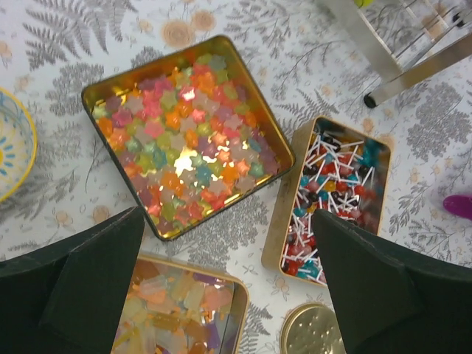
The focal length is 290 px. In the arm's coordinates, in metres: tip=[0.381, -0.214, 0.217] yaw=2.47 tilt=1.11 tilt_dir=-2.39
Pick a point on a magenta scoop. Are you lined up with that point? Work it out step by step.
Magenta scoop: pixel (458, 204)
Spot straight below the gripper: (188, 227)
Gap right in the image ≈ 0.377 m
Gap up in the image ≈ 0.037 m
Image right, in the arm's axes = (cos(yaw), sin(yaw)) = (cos(2.47), sin(2.47)) = (-0.783, 0.622)
Image up, in the arm's axes = (-sin(yaw), cos(yaw)) = (-0.622, -0.783)
Move = gap right · image right + gap up · image up = 0.377 · (-0.783, 0.622) + 0.037 · (-0.622, -0.783) = (-0.318, 0.206) m
Goal = tip + move = (0.381, -0.214) + (-0.318, 0.206) = (0.063, -0.008) m
Distance to move = √((-0.318)² + 0.206²) = 0.379 m
Lined up (within 0.02 m)? 0.379 ≥ 0.02, so no
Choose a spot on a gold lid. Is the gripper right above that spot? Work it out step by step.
Gold lid: pixel (310, 328)
Spot straight below the gripper: (188, 227)
Gap right in the image ≈ 0.155 m
Gap up in the image ≈ -0.114 m
Image right, in the arm's axes = (cos(yaw), sin(yaw)) = (cos(2.47), sin(2.47)) = (-0.783, 0.622)
Image up, in the arm's axes = (-sin(yaw), cos(yaw)) = (-0.622, -0.783)
Move = gap right · image right + gap up · image up = 0.155 · (-0.783, 0.622) + (-0.114) · (-0.622, -0.783) = (-0.050, 0.186) m
Goal = tip + move = (0.381, -0.214) + (-0.050, 0.186) = (0.331, -0.028) m
Distance to move = √((-0.050)² + 0.186²) = 0.193 m
Lined up (within 0.02 m)? 0.193 ≥ 0.02, so no
